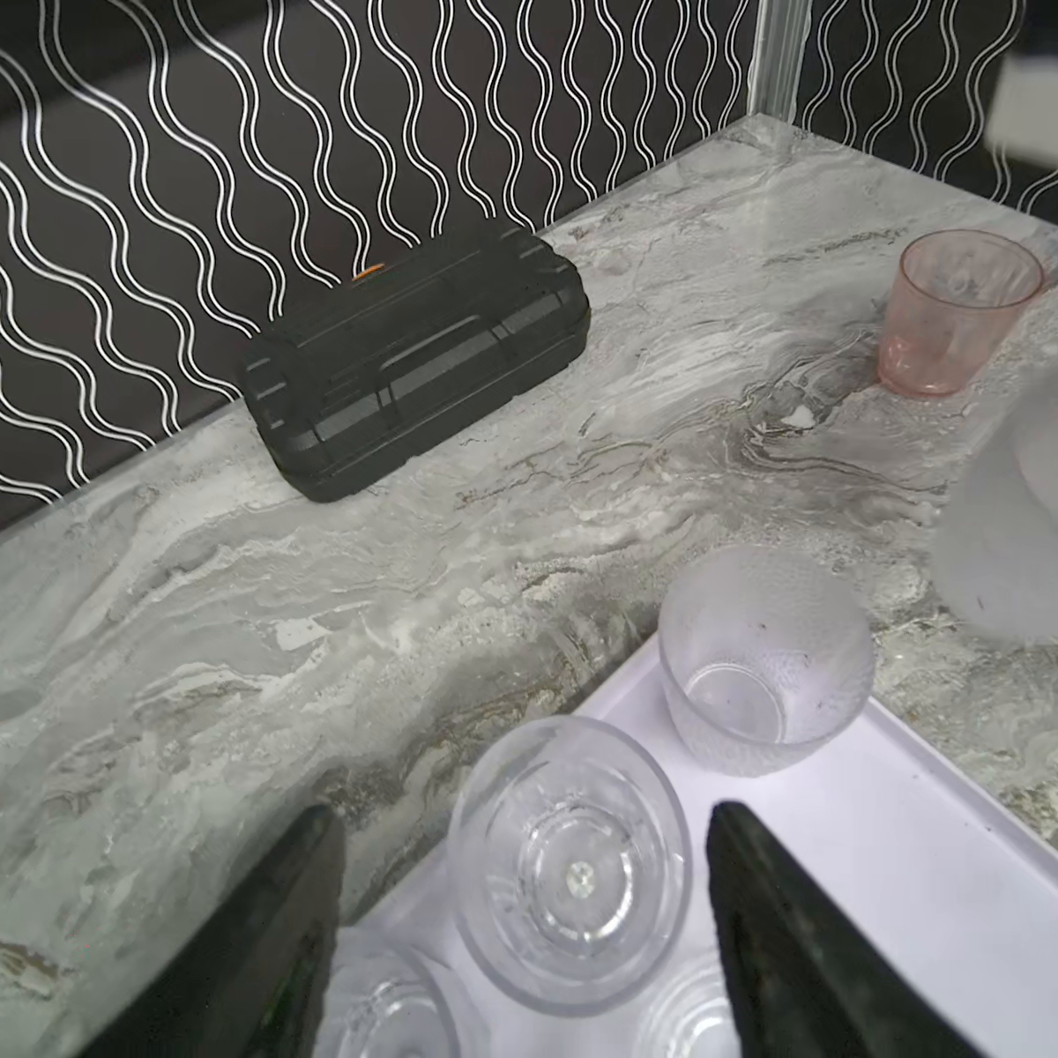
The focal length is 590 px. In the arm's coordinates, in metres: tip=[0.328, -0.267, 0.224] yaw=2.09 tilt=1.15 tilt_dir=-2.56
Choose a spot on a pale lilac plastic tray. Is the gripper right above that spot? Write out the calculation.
Pale lilac plastic tray: pixel (1020, 949)
Spot straight below the gripper: (590, 941)
Error right in the image ≈ 0.171 m
Error up in the image ≈ -0.003 m
Image right, in the arm's axes = (cos(yaw), sin(yaw)) = (cos(2.09), sin(2.09)) = (-0.496, 0.868)
Image up, in the arm's axes = (-sin(yaw), cos(yaw)) = (-0.868, -0.496)
Move = error right * image right + error up * image up = 0.171 * (-0.496, 0.868) + (-0.003) * (-0.868, -0.496) = (-0.082, 0.150) m
Goal = tip + move = (0.328, -0.267) + (-0.082, 0.150) = (0.246, -0.117) m
Distance to move = sqrt((-0.082)^2 + 0.150^2) = 0.171 m
Lined up (within 0.02 m)? 0.171 >= 0.02, so no
